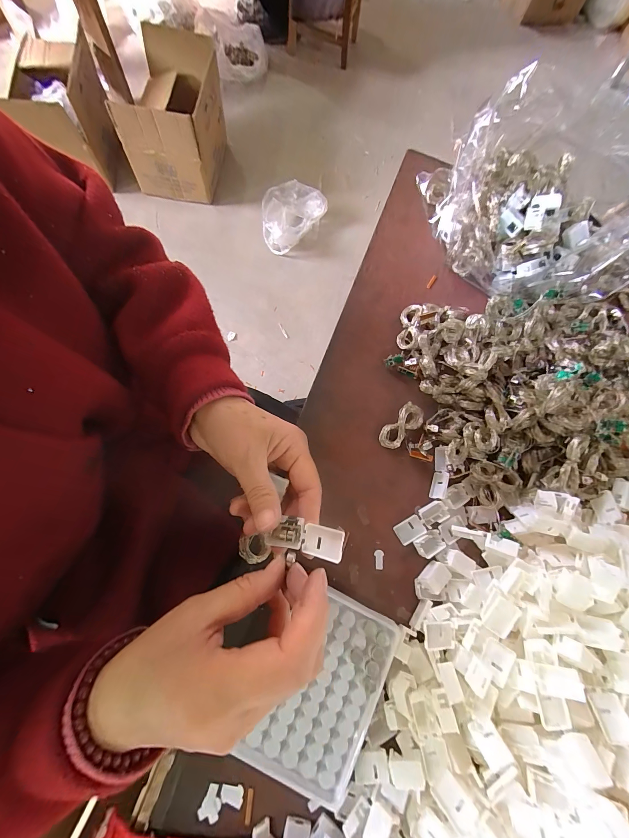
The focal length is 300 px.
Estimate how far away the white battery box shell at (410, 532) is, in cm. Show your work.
Edges: (397, 538), (423, 521)
Real size ~ 3.1 cm
Apparent size = sqrt((423 - 397)**2 + (538 - 521)**2) = 31 px
Depth = focal length * real size / apparent size = 300 * 3.1 / 31 = 30.0 cm
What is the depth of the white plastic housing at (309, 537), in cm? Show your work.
Edges: (265, 534), (342, 556)
Real size ~ 5.4 cm
Apparent size = sqrt((342 - 265)**2 + (556 - 534)**2) = 80 px
Depth = focal length * real size / apparent size = 300 * 5.4 / 80 = 20.2 cm
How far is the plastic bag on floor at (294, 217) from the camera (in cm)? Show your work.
Edges: (287, 181), (287, 253)
Real size ~ 28.8 cm
Apparent size = 253 - 181 = 72 px
Depth = focal length * real size / apparent size = 300 * 28.8 / 72 = 120.0 cm
